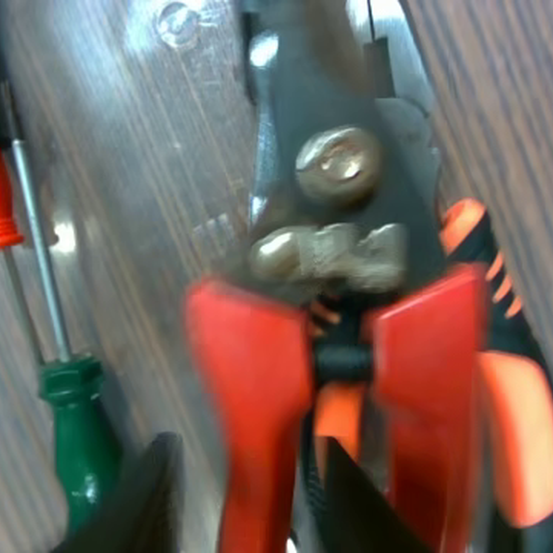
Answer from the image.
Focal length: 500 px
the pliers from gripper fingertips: 4.0cm
